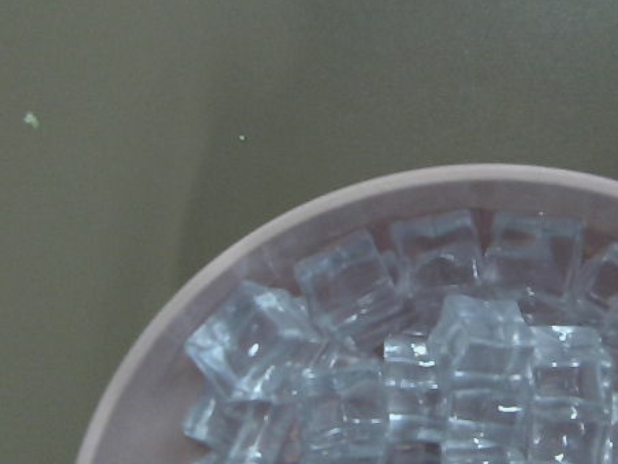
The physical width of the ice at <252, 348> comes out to 3.3cm.
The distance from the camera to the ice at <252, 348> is 17.5cm.
